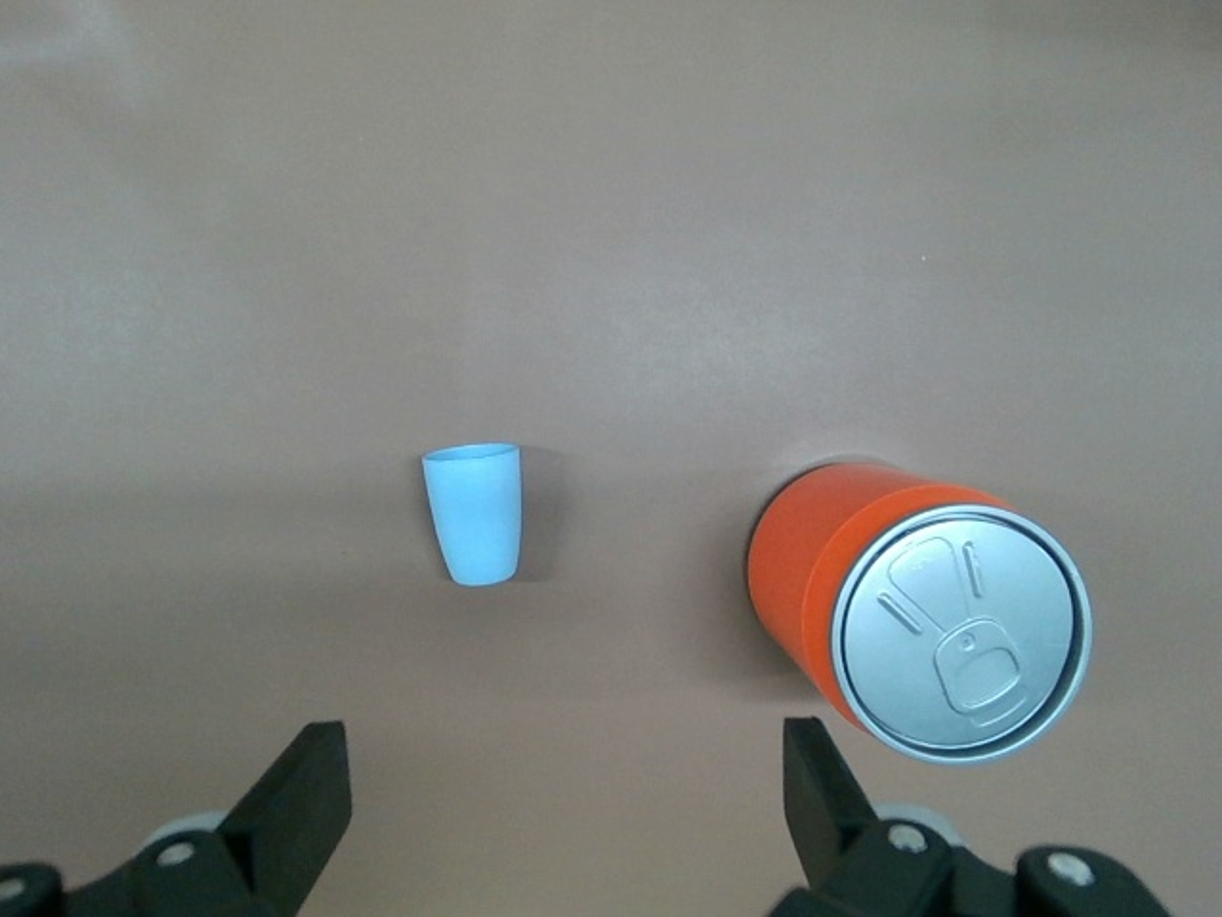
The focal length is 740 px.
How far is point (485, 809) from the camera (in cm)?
66.6
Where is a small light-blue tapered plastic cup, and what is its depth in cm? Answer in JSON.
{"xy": [472, 482], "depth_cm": 57.5}
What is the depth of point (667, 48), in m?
0.61
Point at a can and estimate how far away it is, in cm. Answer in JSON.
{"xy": [930, 610], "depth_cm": 45.1}
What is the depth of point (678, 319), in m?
0.63
